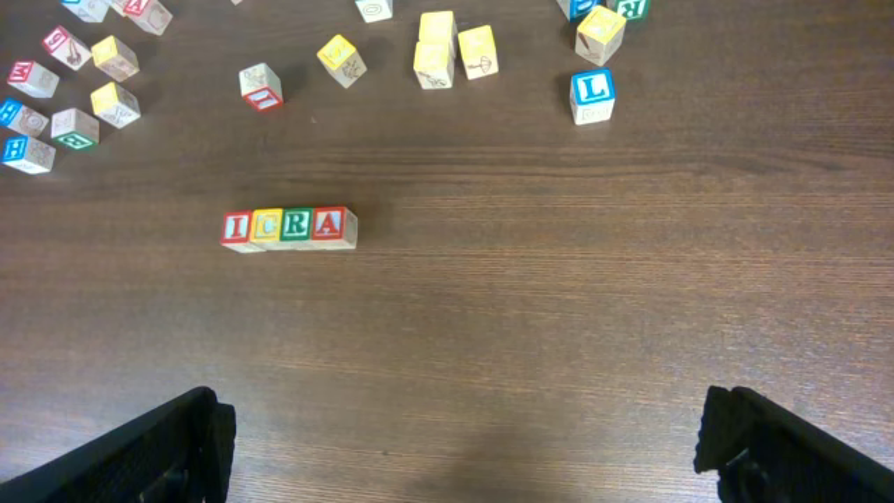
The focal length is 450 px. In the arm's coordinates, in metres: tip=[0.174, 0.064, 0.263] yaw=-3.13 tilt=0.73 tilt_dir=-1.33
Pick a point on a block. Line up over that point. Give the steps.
Block: at (340, 56)
Spot straight below the gripper: (516, 390)
Offset right in the image ≈ -0.155 m
Offset up in the image ≈ 0.310 m
Image right, in the arm's axes = (cos(yaw), sin(yaw)) = (cos(-3.13), sin(-3.13)) = (-1.000, -0.012)
Image up, in the arm's axes = (-sin(yaw), cos(yaw)) = (0.012, -1.000)
Move = offset right × image right + offset up × image up = -0.155 × (-1.000, -0.012) + 0.310 × (0.012, -1.000) = (0.159, -0.308) m
Goal = tip + move = (0.174, 0.064) + (0.159, -0.308) = (0.333, -0.244) m
Distance to move = √(0.159² + (-0.308)²) = 0.347 m
Lined up before moving (within 0.02 m)? 0.347 ≥ 0.02, so no
